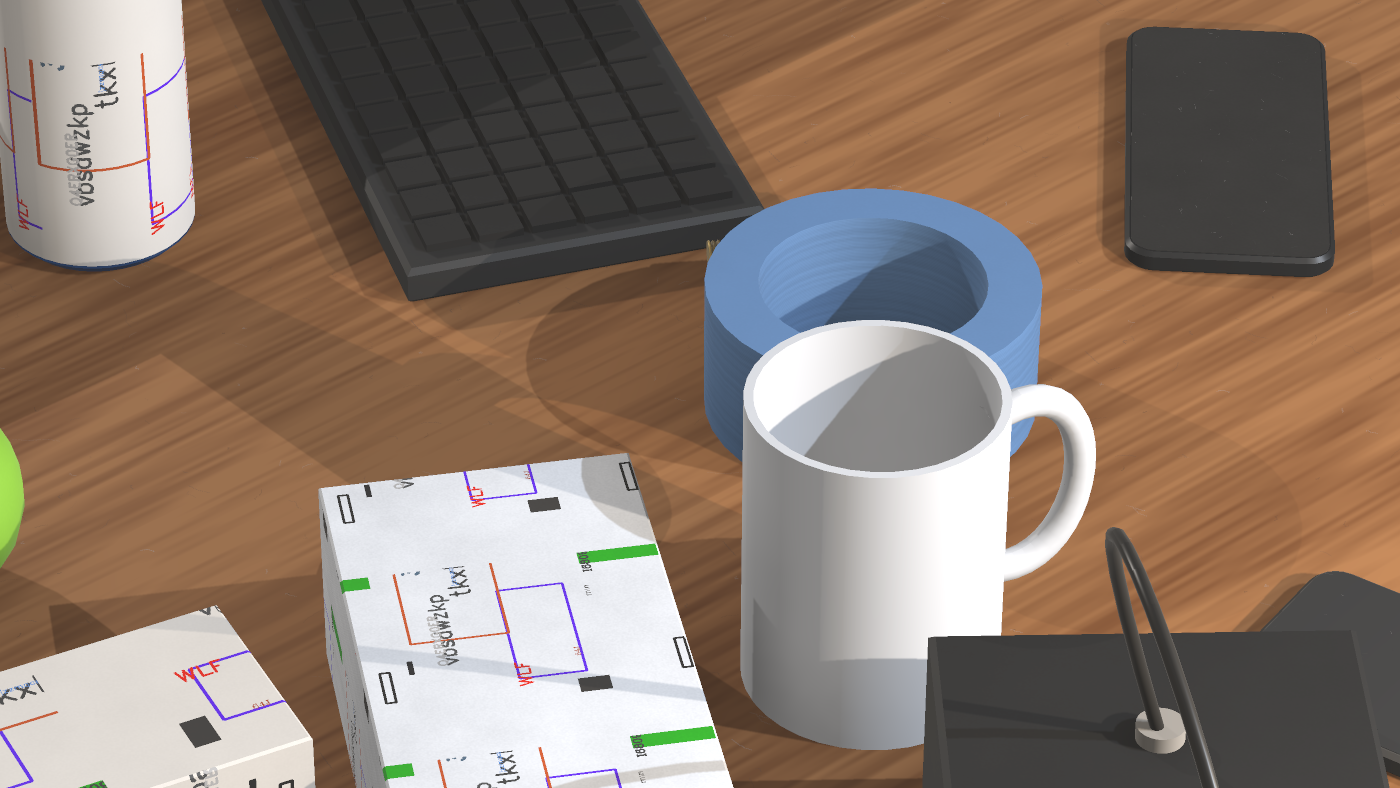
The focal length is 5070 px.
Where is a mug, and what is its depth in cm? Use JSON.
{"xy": [882, 537], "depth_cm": 150.5}
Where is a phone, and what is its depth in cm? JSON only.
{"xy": [1227, 153], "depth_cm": 180.9}
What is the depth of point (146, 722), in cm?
144.6
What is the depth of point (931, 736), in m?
1.47
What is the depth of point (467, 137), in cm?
180.0
